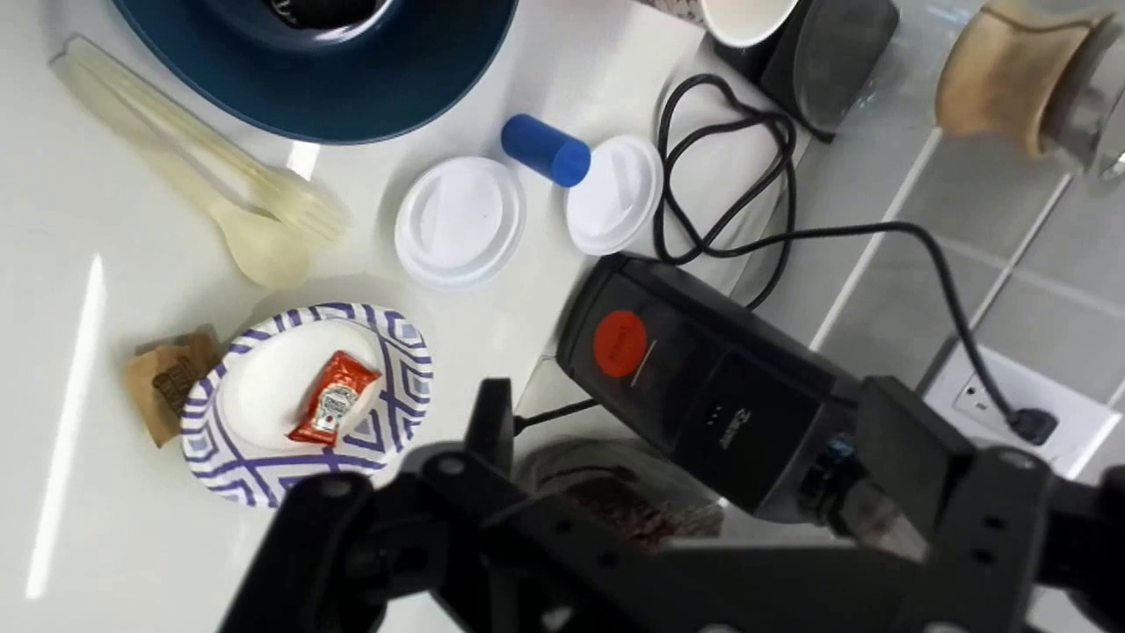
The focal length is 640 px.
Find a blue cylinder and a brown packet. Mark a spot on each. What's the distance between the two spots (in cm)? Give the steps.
Blue cylinder: pixel (545, 148), depth ~ 39.0 cm
Brown packet: pixel (165, 370), depth ~ 35.7 cm
Difference across the image ~ 24.7 cm
Depth difference = 39.0 - 35.7 = 3.3 cm
Straight-line distance = sqrt(difference across the image**2 + depth difference**2) = sqrt(24.7**2 + 3.3**2) = 24.9 cm
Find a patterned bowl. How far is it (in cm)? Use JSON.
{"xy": [248, 469], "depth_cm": 40.8}
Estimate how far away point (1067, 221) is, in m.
0.485
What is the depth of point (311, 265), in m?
0.379
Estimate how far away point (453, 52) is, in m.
0.327
